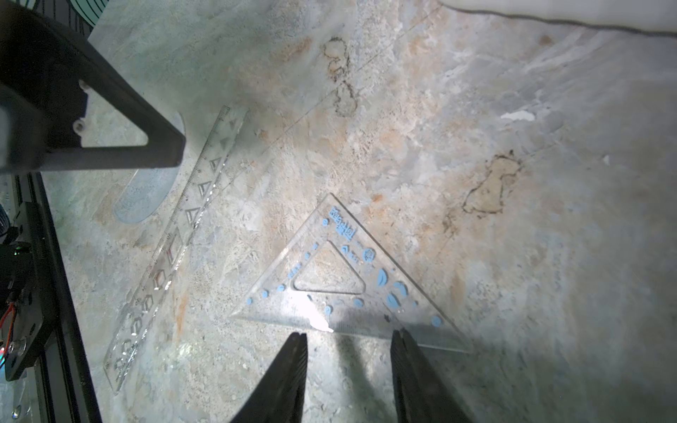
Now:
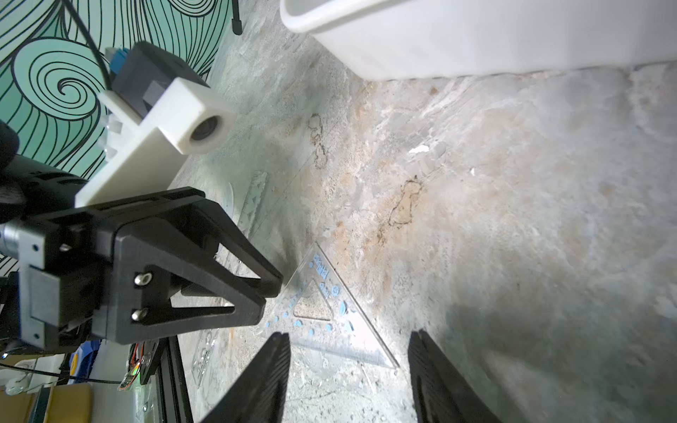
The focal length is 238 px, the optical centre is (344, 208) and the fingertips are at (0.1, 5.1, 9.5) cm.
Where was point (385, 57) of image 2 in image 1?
out of view
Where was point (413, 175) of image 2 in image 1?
[508, 150]
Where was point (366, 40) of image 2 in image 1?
out of view
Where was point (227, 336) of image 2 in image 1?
[171, 328]
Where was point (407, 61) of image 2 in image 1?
out of view
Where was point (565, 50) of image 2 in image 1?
out of view
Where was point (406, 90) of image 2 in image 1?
[497, 30]
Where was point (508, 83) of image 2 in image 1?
[670, 51]
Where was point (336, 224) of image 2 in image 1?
[371, 198]
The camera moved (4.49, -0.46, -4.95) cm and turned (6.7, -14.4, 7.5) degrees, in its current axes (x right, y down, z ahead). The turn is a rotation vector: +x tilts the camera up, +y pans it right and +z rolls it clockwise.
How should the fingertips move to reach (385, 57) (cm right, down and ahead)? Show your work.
Same point in image 1: out of view, so can't triangulate
Depth ~ 12.6 cm
Right of the camera ~ 2.2 cm
Down from the camera ~ -7.5 cm
Offset = (right, down, depth) - fingertips = (2.2, -7.5, 12.6) - (0.1, 5.1, 9.5) = (2.1, -12.6, 3.1) cm
Would closing now pinch that exact spot? no
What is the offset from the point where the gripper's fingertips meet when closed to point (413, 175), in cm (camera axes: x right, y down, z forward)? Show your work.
Same point in image 1: (508, 150)
Lens distortion: small
Corrected for the turn = (508, 150) rotated by (-6.7, 14.4, -7.5) degrees = (599, 139)
Disparity in x = 599 - 413 = 186 px
Pixels from centre = 599 - 344 = 255 px
Depth = (focal length * move right - pixels from centre * move ahead) / disparity = (238 * 4.49 - 255 * (-4.95)) / 186 = (1068.62 - (-1262.25)) / 186 = 2330.87 / 186 = 12.5 cm
Right of the camera = (x - centre x) * depth / focal length = (413 - 344) * 12.5 / 238 = 3.6 cm
Down from the camera = (y - centre y) * depth / focal length = (175 - 208) * 12.5 / 238 = -1.7 cm
Offset = (right, down, depth) - fingertips = (3.6, -1.7, 12.5) - (0.1, 5.1, 9.5) = (3.5, -6.8, 3.0) cm
Would closing now pinch that exact spot? no
